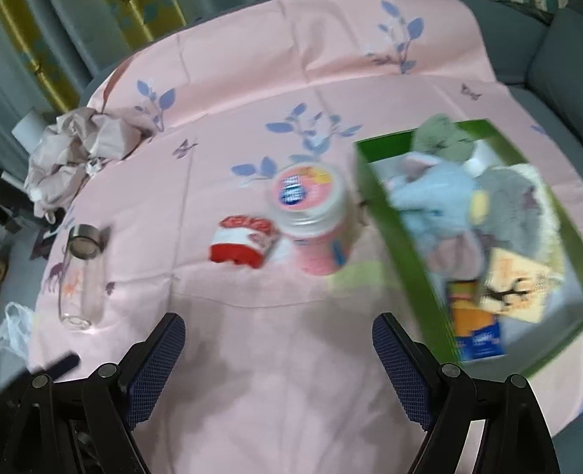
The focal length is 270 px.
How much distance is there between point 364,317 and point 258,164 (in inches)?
10.61

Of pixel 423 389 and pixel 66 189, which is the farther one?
pixel 66 189

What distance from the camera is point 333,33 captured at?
1.481ft

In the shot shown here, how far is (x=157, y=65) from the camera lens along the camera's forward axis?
1.566ft

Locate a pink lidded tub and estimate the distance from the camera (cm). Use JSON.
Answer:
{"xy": [312, 211], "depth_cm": 19.2}

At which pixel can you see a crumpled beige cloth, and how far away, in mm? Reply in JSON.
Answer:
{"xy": [74, 154], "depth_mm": 475}

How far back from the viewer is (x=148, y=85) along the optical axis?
1.630ft

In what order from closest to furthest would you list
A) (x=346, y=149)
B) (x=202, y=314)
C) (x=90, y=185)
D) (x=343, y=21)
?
(x=202, y=314) < (x=346, y=149) < (x=343, y=21) < (x=90, y=185)

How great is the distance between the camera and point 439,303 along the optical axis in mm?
164

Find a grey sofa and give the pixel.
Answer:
(576, 63)

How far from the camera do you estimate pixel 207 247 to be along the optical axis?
33.1cm

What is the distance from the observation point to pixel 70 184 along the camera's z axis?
18.78 inches

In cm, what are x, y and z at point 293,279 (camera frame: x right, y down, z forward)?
(0.2, 4.5, 28.2)

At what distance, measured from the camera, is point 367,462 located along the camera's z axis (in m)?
0.166

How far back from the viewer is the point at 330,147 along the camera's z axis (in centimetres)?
37.7

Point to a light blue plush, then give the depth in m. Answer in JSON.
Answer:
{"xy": [433, 202], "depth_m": 0.196}

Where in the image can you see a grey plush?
(516, 211)

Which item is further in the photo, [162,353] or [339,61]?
[339,61]

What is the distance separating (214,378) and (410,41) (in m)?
0.688

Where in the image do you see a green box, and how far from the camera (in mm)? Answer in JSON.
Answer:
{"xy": [407, 247], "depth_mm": 204}

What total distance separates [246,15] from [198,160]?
36.9 cm

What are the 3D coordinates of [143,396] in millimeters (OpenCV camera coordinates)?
(-47, 51, 64)

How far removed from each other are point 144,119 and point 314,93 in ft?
1.394
